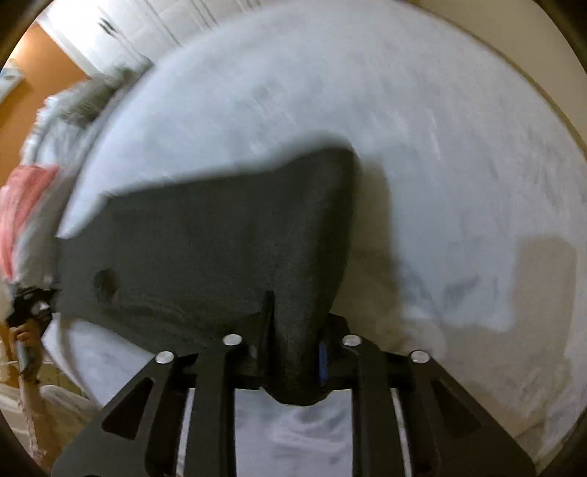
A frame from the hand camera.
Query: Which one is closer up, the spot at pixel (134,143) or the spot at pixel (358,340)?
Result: The spot at pixel (358,340).
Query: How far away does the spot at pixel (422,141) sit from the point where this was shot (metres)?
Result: 0.163 metres.
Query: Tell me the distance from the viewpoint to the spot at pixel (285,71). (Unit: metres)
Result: 0.271 metres.
